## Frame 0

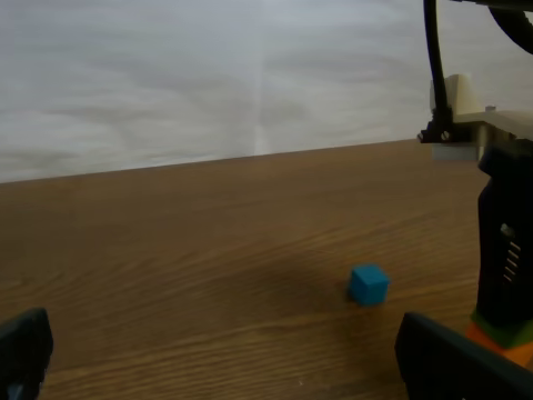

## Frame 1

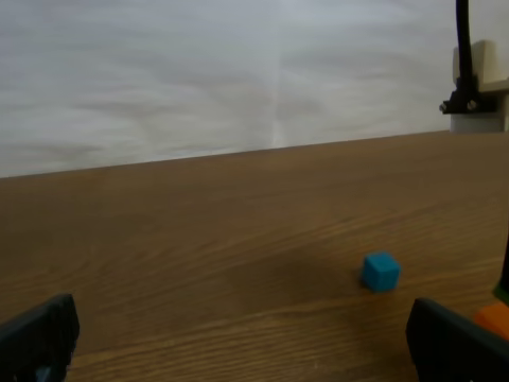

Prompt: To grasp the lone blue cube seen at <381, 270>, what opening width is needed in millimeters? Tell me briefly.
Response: Around 38 mm across.

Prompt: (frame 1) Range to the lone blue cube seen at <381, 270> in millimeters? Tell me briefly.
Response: Its depth is about 342 mm.

